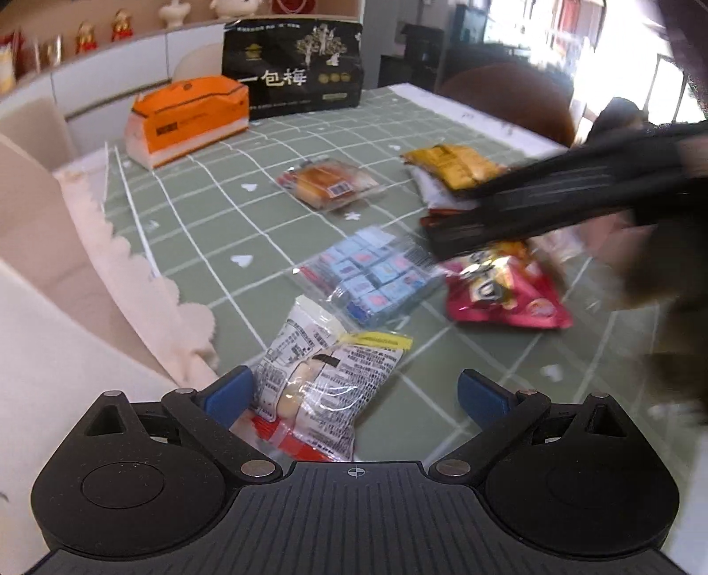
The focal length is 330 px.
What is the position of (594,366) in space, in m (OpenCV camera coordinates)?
(0.170, 0.053, 0.186)

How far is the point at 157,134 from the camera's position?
29.6 cm

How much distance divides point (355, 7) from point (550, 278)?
1.50 meters

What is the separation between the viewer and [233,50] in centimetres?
36.0

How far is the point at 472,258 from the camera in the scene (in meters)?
0.23

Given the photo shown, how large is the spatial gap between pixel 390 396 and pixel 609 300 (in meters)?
0.23

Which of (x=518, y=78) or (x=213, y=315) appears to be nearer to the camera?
(x=213, y=315)

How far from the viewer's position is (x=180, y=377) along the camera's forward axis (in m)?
0.15

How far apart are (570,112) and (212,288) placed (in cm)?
115.6

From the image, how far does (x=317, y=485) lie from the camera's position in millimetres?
55

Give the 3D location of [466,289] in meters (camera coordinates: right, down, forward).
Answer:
(0.072, -0.002, 0.206)

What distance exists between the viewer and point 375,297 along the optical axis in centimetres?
19.4

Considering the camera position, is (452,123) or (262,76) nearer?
(262,76)

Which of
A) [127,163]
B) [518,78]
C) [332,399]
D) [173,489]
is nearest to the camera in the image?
[173,489]

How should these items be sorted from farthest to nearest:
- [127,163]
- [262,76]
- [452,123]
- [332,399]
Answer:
[452,123] → [262,76] → [127,163] → [332,399]

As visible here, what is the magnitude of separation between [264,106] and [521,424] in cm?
51.1

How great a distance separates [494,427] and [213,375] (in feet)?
0.43

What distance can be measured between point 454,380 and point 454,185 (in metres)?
0.17

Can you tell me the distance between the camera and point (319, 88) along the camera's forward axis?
459 mm

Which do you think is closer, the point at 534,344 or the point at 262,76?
the point at 534,344

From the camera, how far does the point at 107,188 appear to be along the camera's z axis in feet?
0.95

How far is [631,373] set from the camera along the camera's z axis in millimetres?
182

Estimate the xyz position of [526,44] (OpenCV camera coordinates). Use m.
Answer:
(1.176, -1.701, 1.555)
